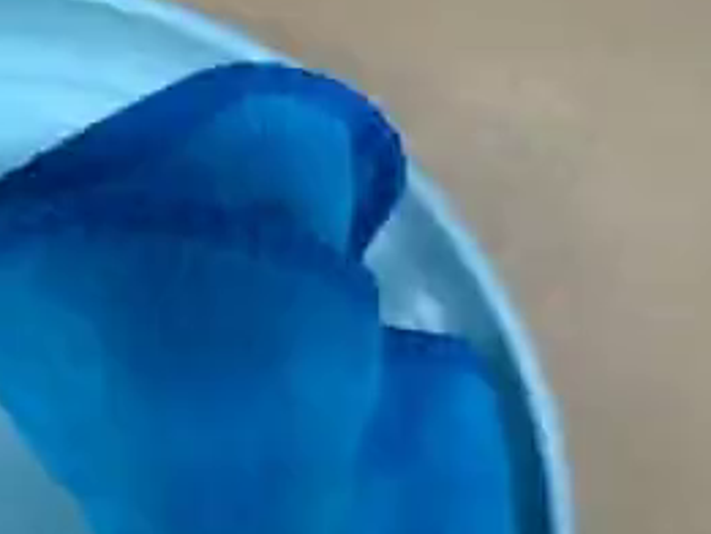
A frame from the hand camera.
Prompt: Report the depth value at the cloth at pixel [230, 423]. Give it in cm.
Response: 11.2

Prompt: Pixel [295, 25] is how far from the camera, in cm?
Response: 19.5

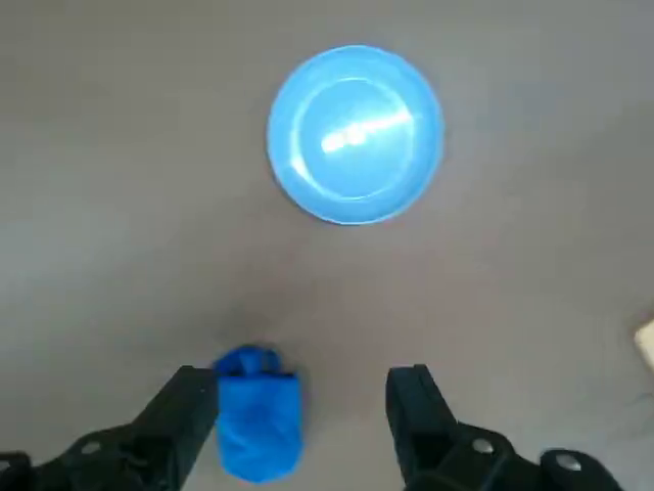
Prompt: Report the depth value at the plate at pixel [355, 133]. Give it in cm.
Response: 46.9

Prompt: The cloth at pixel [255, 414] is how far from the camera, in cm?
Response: 48.6

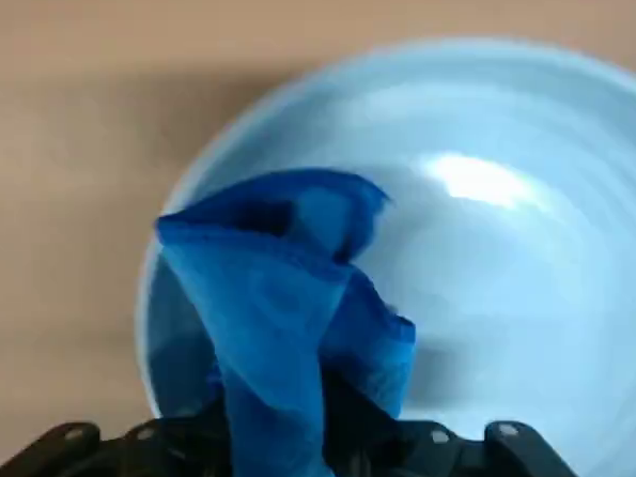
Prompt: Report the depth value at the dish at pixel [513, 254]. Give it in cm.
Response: 13.7

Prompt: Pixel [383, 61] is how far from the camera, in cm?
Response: 10.5

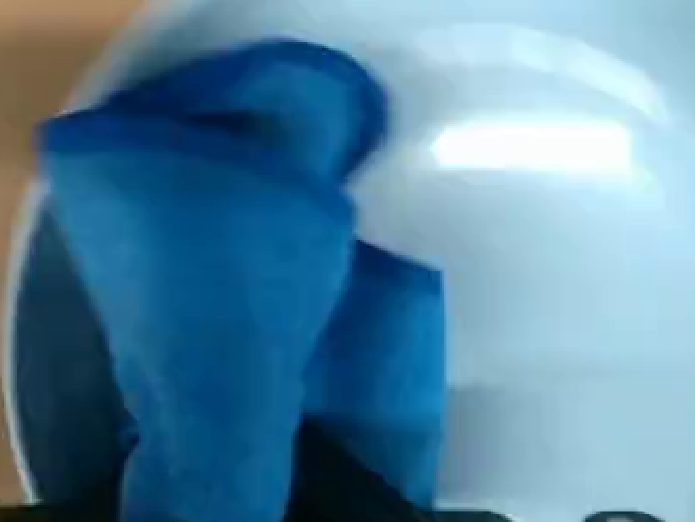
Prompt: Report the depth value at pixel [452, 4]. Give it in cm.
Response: 14.9

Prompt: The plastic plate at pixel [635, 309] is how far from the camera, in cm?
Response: 17.0

